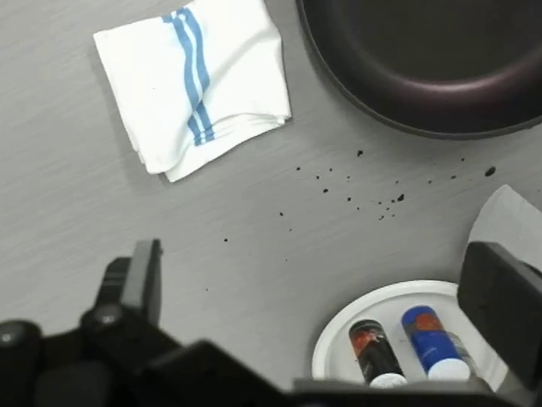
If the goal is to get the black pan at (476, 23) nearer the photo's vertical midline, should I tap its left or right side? right
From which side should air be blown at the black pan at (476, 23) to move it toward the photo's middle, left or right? right
